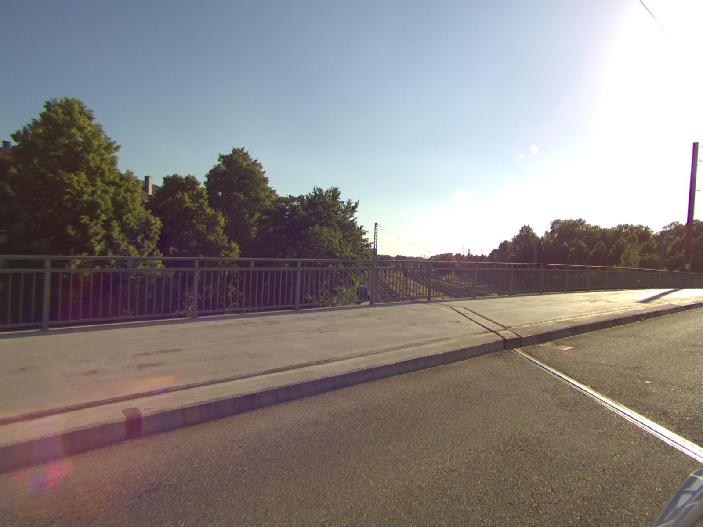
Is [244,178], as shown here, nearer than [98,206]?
No

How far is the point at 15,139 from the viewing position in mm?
25389

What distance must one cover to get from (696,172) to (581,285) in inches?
921

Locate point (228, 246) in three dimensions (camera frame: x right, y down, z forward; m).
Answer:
(-10.89, -1.47, 38.78)

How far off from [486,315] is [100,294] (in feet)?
81.9

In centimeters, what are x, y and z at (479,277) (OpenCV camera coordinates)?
(438, 47, 1491)

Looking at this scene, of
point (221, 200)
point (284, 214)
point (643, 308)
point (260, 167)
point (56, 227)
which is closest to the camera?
point (643, 308)

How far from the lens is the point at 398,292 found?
40.7 ft

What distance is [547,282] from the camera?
18193 millimetres

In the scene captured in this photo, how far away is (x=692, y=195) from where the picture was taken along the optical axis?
114 ft

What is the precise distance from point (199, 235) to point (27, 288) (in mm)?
15928

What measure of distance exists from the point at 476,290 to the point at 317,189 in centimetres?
2612

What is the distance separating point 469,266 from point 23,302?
25.1 metres

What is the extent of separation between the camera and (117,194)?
1139 inches

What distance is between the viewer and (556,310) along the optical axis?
11.3 metres

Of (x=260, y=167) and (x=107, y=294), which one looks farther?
(x=260, y=167)

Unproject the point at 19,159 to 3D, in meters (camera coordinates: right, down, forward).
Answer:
(-19.36, -5.84, 25.50)

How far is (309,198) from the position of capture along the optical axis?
37.7 metres

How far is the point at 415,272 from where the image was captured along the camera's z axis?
12.8 m

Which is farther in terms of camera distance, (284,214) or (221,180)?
(221,180)

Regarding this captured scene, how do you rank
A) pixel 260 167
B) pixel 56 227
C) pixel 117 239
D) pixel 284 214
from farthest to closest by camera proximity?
pixel 260 167 > pixel 284 214 > pixel 117 239 > pixel 56 227

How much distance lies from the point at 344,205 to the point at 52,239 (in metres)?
21.3

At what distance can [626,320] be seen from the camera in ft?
36.5
